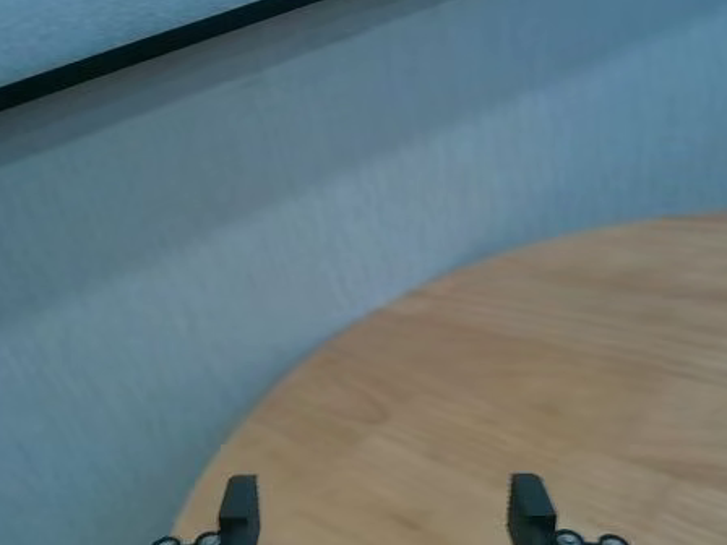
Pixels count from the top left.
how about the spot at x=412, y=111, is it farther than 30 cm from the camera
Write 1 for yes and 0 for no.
1
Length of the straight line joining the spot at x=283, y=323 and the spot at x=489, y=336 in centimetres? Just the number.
15.9
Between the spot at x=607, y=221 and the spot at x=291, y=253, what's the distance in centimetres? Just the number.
35.4
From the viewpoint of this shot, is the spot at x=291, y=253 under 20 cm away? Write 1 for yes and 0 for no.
0
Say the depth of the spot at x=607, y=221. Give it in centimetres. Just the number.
66.4
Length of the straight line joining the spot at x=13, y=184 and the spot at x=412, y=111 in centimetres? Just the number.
29.1
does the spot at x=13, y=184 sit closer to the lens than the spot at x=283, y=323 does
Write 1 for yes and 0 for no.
1
